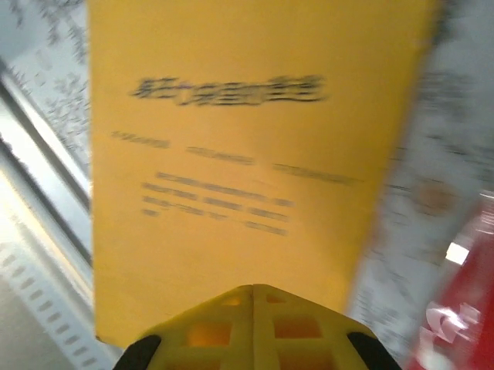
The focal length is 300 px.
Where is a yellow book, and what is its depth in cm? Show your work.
Position in the image: (247, 154)
Edges: (90, 173), (384, 173)
Size in pixels = 384 - 90 = 294 px
True size ≈ 14.4 cm
Depth = focal length × true size / size in pixels = 300 × 14.4 / 294 = 14.7 cm
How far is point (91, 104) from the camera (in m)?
0.147
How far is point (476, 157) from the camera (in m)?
0.123
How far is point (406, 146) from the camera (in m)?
0.128
